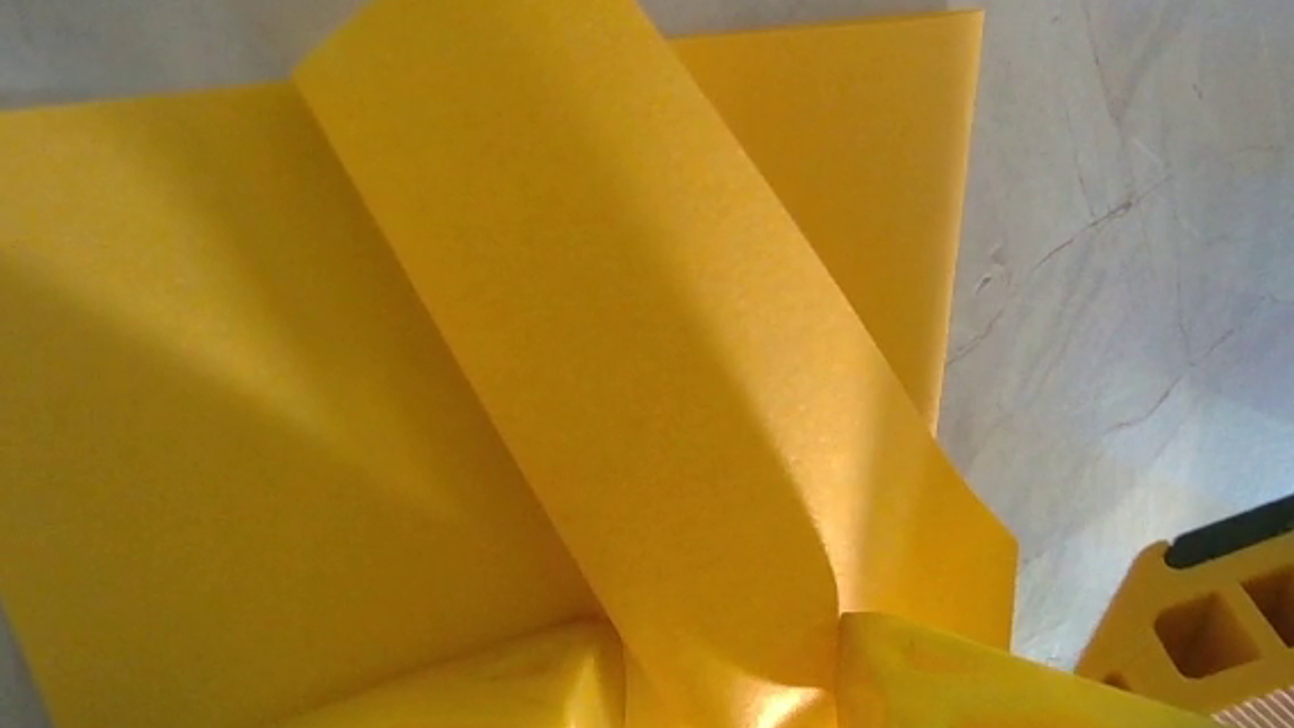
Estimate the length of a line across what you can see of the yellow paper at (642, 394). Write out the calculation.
True size ≈ 3.0 cm
Opposite edges: (526, 473), (827, 272)
Size in the image = √((827 - 526)² + (473 - 272)²) = 362 px
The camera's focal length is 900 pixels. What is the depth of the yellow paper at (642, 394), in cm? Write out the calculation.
Distance from the camera = focal length · true size / size in the image = 900 · 3.0 / 362 = 7.5 cm
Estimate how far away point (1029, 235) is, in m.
0.12
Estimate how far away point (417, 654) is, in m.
0.08
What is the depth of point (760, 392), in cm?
7.6
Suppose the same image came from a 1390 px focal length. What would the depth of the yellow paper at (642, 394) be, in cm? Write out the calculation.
Distance from the camera = focal length · true size / size in the image = 1390 · 3.0 / 362 = 11.5 cm
